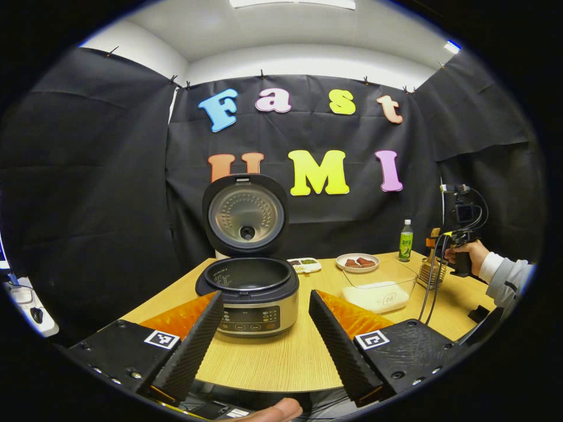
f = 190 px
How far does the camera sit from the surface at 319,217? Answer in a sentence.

From the viewpoint of this photo, the surface at 319,217 is 39.8 inches away.

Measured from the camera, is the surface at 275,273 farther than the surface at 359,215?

No

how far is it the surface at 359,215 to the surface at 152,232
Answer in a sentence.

A string stretched from the surface at 359,215 to the surface at 152,232 would measure 45.4 inches.

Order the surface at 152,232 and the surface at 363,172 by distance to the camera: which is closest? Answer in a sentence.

Between the surface at 152,232 and the surface at 363,172, the lens is nearest to the surface at 152,232.

